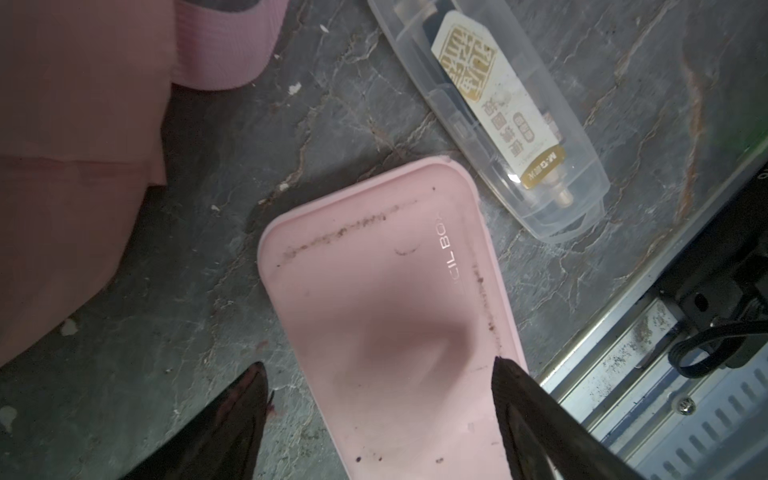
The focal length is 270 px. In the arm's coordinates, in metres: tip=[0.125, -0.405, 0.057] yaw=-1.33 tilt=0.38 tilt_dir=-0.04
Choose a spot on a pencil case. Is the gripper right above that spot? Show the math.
Pencil case: pixel (375, 291)
Where the gripper would land: (378, 355)
Gap right in the picture ≈ -0.001 m
Gap up in the picture ≈ 0.026 m
Picture right, in the arm's axes = (cos(yaw), sin(yaw)) = (cos(-1.33), sin(-1.33)) = (0.238, -0.971)
Picture up, in the arm's axes = (-sin(yaw), cos(yaw)) = (0.971, 0.238)
Move = gap right · picture right + gap up · picture up = -0.001 · (0.238, -0.971) + 0.026 · (0.971, 0.238) = (0.025, 0.007) m
Goal = tip + move = (0.125, -0.405) + (0.025, 0.007) = (0.150, -0.398) m
Distance to move = √(0.025² + 0.007²) = 0.026 m
Lined up (within 0.02 m)? 0.026 ≥ 0.02, so no
